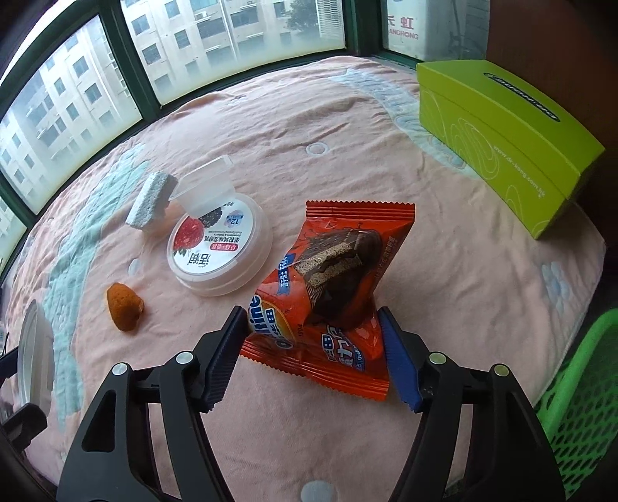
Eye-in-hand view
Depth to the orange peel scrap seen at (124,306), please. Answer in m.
0.150
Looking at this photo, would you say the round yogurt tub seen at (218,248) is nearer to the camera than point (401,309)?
nope
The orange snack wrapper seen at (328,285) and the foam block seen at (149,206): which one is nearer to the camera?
orange snack wrapper
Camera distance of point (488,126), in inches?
5.9
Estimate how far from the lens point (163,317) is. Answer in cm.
16.1
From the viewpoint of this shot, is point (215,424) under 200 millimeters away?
yep
